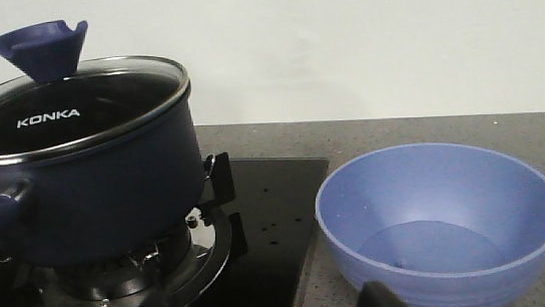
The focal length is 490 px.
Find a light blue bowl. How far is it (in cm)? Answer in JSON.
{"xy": [457, 225], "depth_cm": 38.0}
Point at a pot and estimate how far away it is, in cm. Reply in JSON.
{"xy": [76, 160], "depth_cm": 27.8}
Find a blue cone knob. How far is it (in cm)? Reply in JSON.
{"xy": [45, 49], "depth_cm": 30.9}
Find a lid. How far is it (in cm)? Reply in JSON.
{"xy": [56, 127], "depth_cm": 28.5}
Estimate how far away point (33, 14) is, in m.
0.599
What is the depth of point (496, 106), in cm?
56.8
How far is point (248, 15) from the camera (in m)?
0.557
